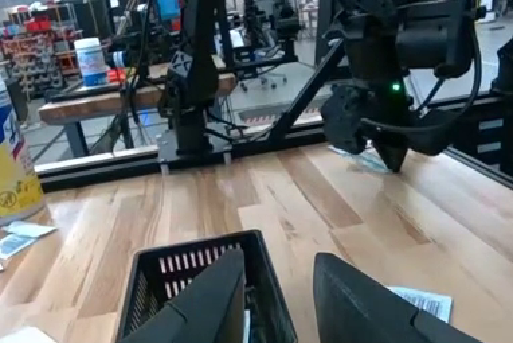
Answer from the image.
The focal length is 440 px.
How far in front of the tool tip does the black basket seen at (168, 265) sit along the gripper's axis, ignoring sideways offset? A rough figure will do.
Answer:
About 246 mm.
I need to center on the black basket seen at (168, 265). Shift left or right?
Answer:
Left.
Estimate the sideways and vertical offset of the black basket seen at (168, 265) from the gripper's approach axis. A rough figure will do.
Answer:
Left by 81 mm / down by 129 mm.
